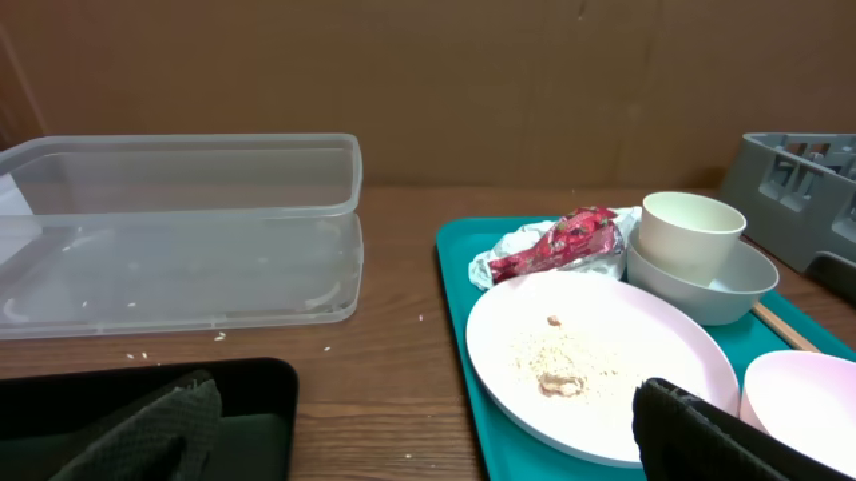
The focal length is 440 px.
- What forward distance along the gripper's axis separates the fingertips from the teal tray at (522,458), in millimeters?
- About 107 mm.
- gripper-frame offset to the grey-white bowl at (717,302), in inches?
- Right: 9.2 in / down: 5.0 in / forward: 8.8 in.
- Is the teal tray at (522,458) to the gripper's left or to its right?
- Right.
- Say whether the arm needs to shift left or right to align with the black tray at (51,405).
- Left.
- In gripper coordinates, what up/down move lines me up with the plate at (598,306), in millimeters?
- Down: 143 mm.
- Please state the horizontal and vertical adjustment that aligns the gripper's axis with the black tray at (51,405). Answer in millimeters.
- Left: 222 mm / down: 126 mm.
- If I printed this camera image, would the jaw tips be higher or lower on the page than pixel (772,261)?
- Lower.
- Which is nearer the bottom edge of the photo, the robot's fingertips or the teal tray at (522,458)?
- The teal tray at (522,458).
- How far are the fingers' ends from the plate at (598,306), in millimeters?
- About 316 mm.
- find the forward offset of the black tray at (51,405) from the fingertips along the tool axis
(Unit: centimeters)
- About 11.4 cm.
